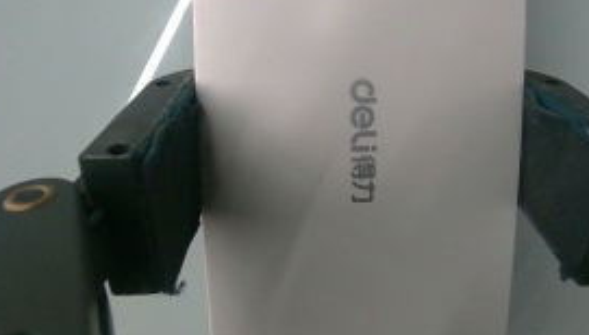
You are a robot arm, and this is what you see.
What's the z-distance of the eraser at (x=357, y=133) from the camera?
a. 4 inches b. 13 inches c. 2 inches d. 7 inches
a

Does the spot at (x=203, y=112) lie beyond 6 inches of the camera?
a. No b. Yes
a

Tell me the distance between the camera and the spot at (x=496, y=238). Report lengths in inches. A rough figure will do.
4 inches

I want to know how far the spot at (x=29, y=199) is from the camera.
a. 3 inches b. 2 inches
a

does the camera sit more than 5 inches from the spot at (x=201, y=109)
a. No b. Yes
a

